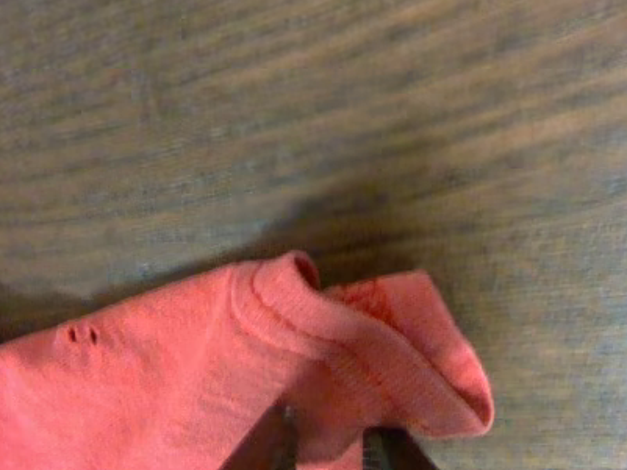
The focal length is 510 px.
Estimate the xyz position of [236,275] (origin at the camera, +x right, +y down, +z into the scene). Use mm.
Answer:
(-14, 7, 92)

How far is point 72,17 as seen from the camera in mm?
100

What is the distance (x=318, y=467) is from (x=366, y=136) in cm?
6.1

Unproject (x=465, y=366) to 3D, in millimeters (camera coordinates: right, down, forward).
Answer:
(25, 22, 84)

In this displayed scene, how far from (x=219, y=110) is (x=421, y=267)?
0.046m

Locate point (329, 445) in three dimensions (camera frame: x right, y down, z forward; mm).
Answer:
(3, 38, 90)

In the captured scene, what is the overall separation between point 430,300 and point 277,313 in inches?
1.02

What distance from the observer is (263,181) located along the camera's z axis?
94 mm

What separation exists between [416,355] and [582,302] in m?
0.028

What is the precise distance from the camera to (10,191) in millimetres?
118

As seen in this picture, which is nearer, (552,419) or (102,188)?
(552,419)

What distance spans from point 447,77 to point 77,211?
82mm

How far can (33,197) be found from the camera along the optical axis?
11.6 cm

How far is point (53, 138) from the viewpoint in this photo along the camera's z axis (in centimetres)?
10.9

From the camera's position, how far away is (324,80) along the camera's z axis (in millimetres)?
85

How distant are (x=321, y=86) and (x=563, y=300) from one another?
0.053m

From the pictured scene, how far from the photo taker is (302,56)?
0.086 m

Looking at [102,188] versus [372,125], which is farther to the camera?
[102,188]

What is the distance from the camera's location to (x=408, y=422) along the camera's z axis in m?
0.086

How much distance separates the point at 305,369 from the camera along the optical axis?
0.088 meters

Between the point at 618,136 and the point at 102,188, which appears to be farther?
the point at 102,188
